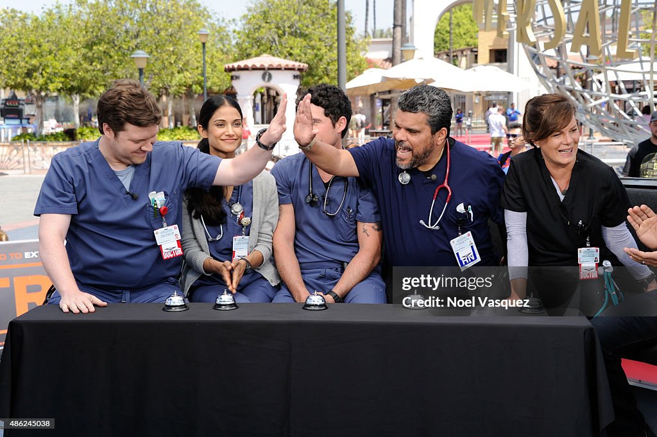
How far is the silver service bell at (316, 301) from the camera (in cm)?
244.1
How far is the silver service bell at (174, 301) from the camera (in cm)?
245.3
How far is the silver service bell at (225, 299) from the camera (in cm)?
247.9
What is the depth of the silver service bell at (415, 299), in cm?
241.2
